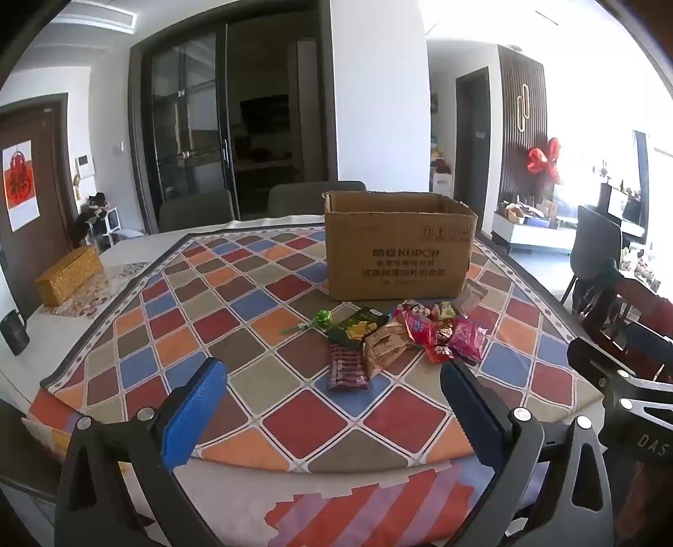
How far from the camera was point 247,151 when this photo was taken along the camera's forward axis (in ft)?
10.357

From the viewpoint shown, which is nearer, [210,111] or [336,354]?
[336,354]

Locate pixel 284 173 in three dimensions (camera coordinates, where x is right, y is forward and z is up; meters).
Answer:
(-0.668, 3.227, 1.521)

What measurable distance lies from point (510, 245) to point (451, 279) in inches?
90.77

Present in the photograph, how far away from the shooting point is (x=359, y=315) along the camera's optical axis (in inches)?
14.48

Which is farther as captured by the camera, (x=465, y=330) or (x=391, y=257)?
(x=391, y=257)

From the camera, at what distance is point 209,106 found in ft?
4.325

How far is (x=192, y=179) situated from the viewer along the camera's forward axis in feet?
5.246

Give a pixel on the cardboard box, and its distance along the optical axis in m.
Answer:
(398,248), 0.366 m

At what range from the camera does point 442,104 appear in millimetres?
3009

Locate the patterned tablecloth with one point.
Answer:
(253, 319)

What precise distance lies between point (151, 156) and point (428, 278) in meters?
2.109

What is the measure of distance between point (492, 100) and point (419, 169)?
5.659 ft

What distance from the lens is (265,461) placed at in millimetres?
197

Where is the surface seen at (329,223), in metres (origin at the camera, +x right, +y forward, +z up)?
(-0.006, 0.350, 0.087)

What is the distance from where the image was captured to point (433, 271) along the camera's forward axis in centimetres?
38.5

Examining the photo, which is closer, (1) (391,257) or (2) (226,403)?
(2) (226,403)

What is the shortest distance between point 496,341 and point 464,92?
373.5cm

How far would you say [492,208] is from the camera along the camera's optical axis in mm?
2367
